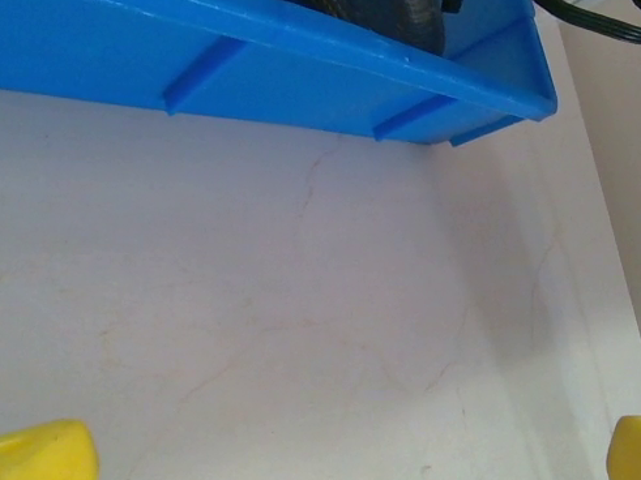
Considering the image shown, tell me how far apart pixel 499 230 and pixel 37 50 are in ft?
1.250

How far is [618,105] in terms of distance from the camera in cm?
72.9

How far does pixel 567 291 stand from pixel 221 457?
43.0cm

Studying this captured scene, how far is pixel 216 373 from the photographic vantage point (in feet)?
0.767

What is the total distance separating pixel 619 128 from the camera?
0.728 meters

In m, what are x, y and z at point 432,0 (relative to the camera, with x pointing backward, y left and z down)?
(-0.392, -0.086, -0.183)

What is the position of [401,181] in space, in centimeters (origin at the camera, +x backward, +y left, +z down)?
(-37.0, -5.9, -4.2)

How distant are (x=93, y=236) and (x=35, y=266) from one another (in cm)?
2.5

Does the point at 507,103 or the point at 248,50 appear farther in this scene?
the point at 507,103

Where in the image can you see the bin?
(187,33)

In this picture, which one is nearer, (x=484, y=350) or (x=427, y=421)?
(x=427, y=421)

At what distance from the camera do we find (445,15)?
397 millimetres

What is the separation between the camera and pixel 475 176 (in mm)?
450

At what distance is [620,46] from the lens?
2.391ft

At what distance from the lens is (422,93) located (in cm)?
28.4

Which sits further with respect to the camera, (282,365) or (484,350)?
(484,350)

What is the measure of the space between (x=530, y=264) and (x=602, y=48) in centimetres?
46.1

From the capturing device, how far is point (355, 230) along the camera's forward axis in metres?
0.324
